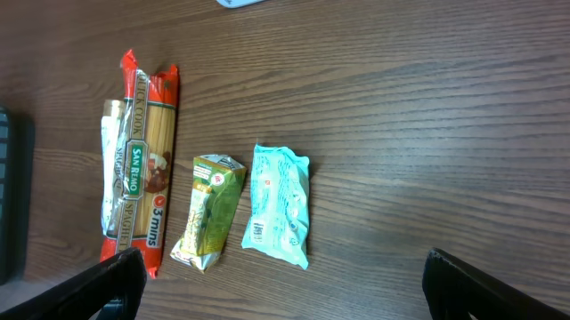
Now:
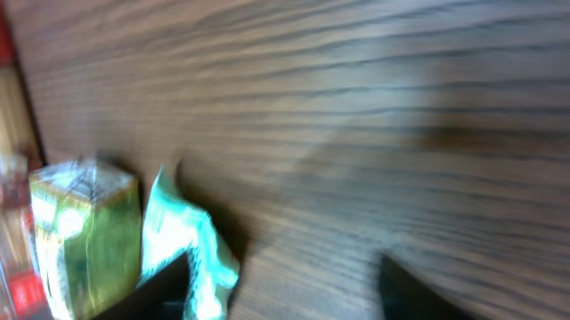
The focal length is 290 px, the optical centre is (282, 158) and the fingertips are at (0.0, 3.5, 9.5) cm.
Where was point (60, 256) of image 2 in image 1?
[204, 200]
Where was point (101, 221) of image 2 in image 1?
[232, 181]
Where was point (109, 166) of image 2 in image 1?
[233, 159]
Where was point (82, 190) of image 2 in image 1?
[225, 164]
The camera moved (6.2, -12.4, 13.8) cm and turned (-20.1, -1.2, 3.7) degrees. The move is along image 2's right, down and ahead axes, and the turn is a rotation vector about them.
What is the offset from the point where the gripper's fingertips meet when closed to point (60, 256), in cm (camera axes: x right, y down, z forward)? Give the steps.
Same point in image 1: (204, 200)
Lens distortion: small
With the camera's turn undone = (204, 200) rotated by (20.1, 1.2, -3.7) degrees = (209, 102)
Parallax in y = 102 - 256 = -154 px
Pixels from centre = 102 - 158 = -56 px
Depth = (focal length * move down - pixels from centre * move ahead) / parallax = (290 * (-12.4) - (-56) * 13.8) / (-154) = (-3596 - (-772.8)) / (-154) = -2823.2 / (-154) = 18.3 cm
Right of the camera: about -14.2 cm
Down from the camera: about 6.3 cm
From the fingertips = (right, down, depth) - fingertips = (-14.2, 6.3, 18.3) - (0.0, 3.5, 9.5) = (-14.2, 2.8, 8.8) cm
Between the fingers? no
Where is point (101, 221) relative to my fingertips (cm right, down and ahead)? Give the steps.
Same point in image 1: (232, 181)
Lens distortion: small
With the camera's turn undone = (232, 181) rotated by (20.1, 1.2, -3.7) degrees = (235, 81)
Parallax in y = 81 - 221 = -140 px
Pixels from centre = 81 - 158 = -77 px
Depth = (focal length * move down - pixels from centre * move ahead) / parallax = (290 * (-12.4) - (-77) * 13.8) / (-140) = (-3596 - (-1062.6)) / (-140) = -2533.4 / (-140) = 18.1 cm
Right of the camera = (x - centre x) * depth / focal length = (101 - 282) * 18.1 / 290 = -11.3 cm
Down from the camera = (y - centre y) * depth / focal length = (221 - 158) * 18.1 / 290 = 3.9 cm
From the fingertips = (right, down, depth) - fingertips = (-11.3, 3.9, 18.1) - (0.0, 3.5, 9.5) = (-11.3, 0.4, 8.6) cm
Between the fingers? no
